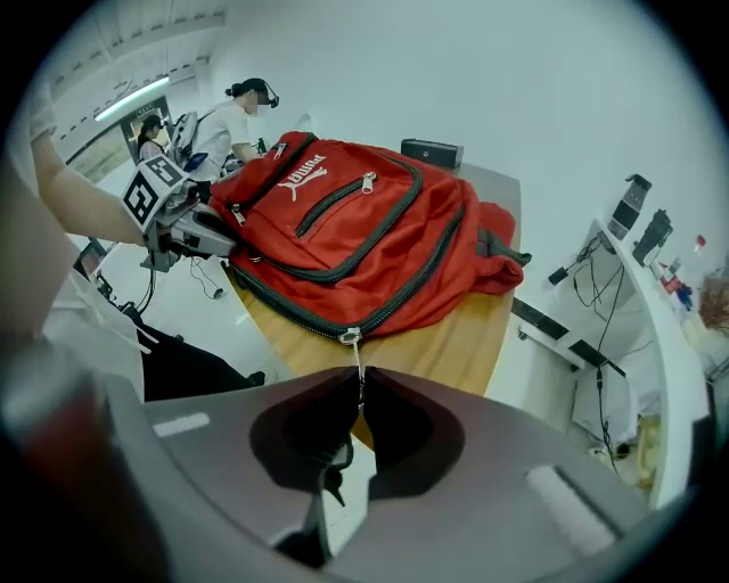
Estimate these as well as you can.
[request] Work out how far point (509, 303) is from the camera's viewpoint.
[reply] From the viewpoint of this photo, point (509, 303) is 16.7cm away.
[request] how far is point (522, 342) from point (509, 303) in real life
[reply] The estimated distance from point (522, 342) to point (509, 303) is 130.5cm.
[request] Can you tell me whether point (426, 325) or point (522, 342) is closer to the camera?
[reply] For point (426, 325) versus point (522, 342), closer to the camera is point (426, 325).
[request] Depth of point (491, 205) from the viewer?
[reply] The distance from the camera to point (491, 205) is 19.3cm.
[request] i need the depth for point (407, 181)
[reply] The camera depth at point (407, 181) is 19.8cm.
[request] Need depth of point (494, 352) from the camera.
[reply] The z-distance from the camera to point (494, 352) is 13.9cm.
